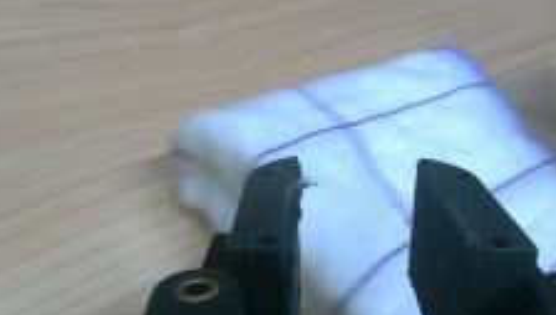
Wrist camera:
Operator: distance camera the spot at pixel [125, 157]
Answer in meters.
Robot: 0.189 meters
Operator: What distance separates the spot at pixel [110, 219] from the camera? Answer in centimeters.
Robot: 17.0 centimeters
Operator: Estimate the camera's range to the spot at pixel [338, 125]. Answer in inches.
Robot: 7.0 inches
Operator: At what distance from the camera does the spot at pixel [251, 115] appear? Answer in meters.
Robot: 0.163 meters
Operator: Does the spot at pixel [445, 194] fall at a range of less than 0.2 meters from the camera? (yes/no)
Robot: yes
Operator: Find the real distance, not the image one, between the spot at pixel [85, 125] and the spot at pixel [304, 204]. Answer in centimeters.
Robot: 9.0 centimeters
